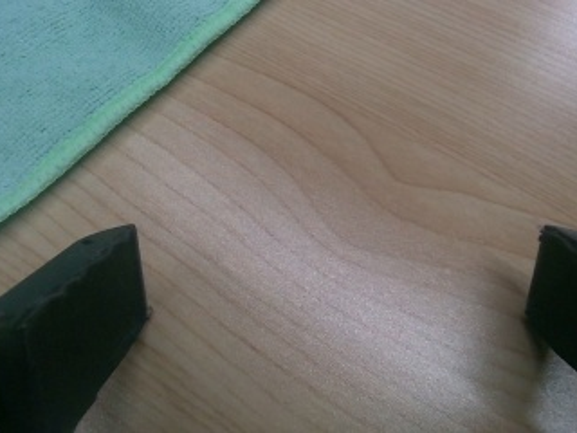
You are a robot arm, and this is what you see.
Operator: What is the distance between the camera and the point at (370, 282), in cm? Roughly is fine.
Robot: 10 centimeters.
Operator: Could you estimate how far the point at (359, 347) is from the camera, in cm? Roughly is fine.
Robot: 9 centimeters.
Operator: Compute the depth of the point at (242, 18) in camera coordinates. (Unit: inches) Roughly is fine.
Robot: 6 inches.
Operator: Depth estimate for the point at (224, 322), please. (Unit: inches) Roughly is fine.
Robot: 4 inches.
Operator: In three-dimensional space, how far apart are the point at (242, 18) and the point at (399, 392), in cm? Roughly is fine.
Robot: 13 centimeters.
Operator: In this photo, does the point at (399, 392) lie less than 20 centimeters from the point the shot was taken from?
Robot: Yes.
